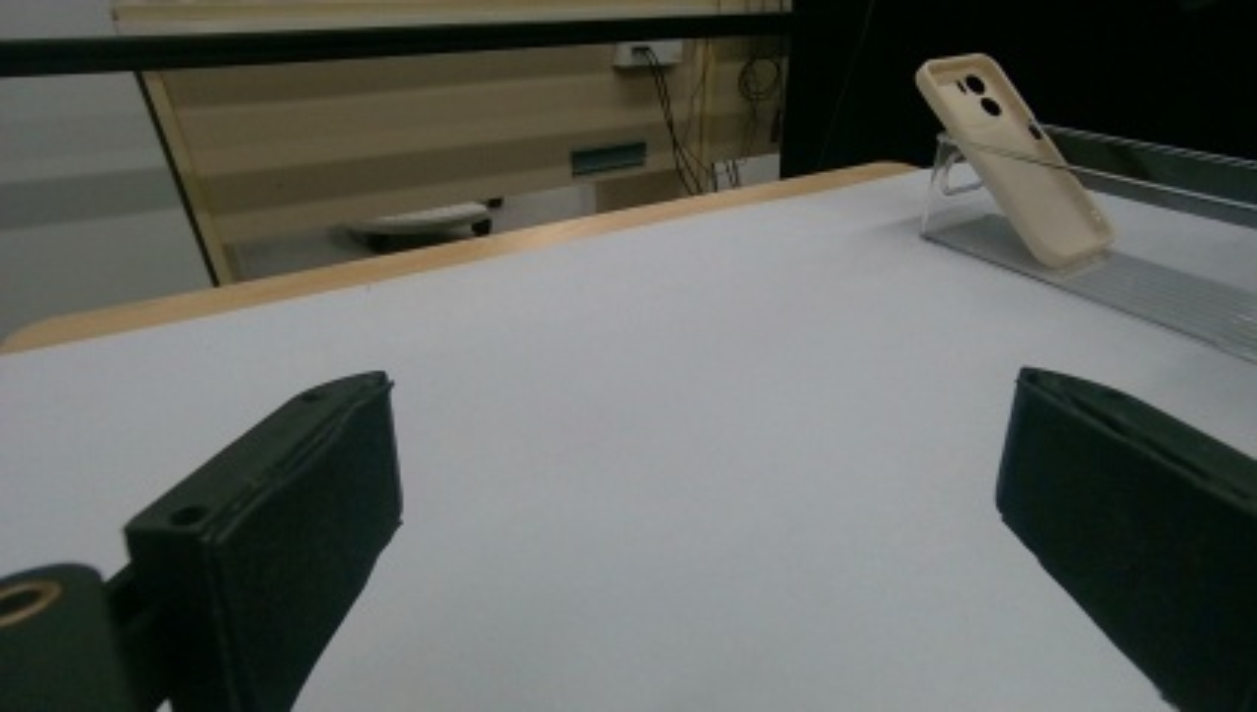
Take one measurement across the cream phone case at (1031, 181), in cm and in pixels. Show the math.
True size: about 17.1 cm
Edge pixels: (943, 58), (1084, 256)
Apparent size = sqrt((1084 - 943)^2 + (256 - 58)^2) = 243 px
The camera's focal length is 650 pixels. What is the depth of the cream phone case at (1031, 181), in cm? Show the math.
Depth = focal length * true size / apparent size = 650 * 17.1 / 243 = 45.7 cm
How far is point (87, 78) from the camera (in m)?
1.041
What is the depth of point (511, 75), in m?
1.397
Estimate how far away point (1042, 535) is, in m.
0.088
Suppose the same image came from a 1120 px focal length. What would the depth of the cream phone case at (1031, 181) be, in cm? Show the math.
Depth = focal length * true size / apparent size = 1120 * 17.1 / 243 = 78.8 cm
